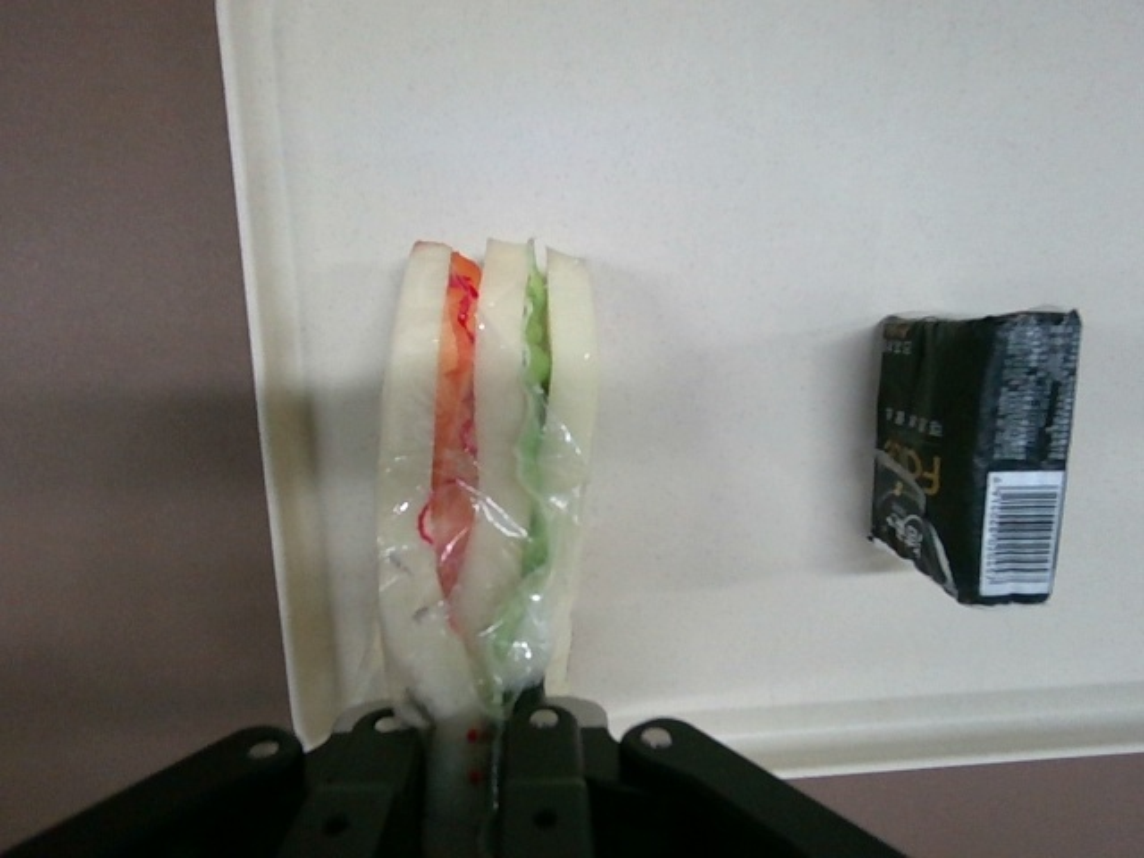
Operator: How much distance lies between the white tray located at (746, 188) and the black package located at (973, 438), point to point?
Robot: 9.4 centimetres
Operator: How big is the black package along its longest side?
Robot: 7.0 centimetres
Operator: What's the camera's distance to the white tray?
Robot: 20.4 centimetres
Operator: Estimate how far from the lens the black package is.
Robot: 16.7 centimetres
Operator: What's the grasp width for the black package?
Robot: 4.9 centimetres
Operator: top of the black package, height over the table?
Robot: 5.5 centimetres
